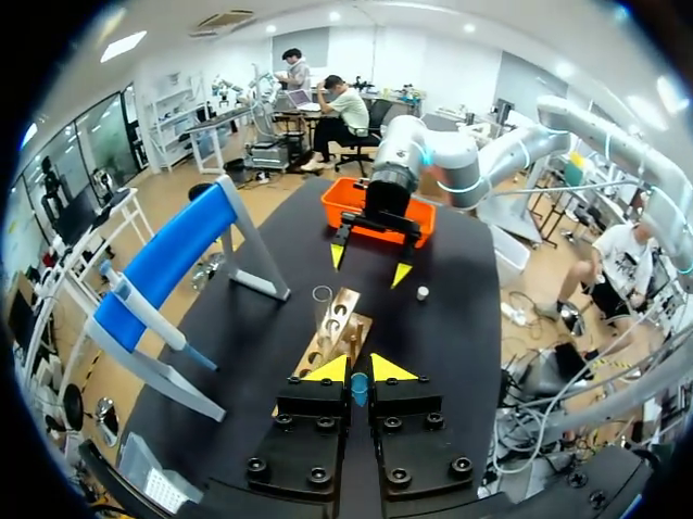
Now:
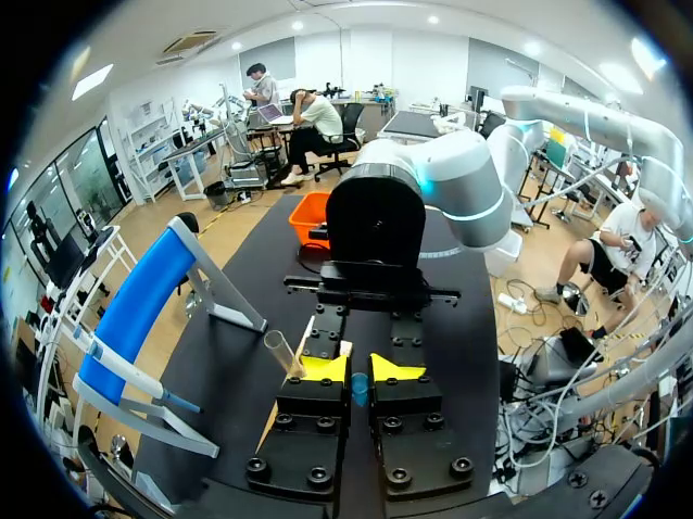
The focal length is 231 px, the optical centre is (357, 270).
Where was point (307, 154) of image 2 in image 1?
[330, 143]
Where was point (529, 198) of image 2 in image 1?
[541, 215]
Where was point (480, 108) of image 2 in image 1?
[504, 121]
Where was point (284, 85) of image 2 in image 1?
[315, 73]
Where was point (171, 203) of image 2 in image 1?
[187, 175]
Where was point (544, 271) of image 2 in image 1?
[546, 288]
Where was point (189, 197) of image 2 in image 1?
[207, 170]
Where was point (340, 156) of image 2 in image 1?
[362, 150]
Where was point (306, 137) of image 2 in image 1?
[332, 126]
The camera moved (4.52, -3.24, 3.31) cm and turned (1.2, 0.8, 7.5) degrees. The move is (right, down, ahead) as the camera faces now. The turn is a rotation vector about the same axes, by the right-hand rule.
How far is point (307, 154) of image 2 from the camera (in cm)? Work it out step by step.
In image 1: (330, 143)
Lens distortion: too large to triangulate
Estimated depth ≈ 302.7 cm
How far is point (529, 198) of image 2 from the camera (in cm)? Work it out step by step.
In image 1: (541, 215)
Lens distortion: too large to triangulate
Estimated depth ≈ 235.0 cm
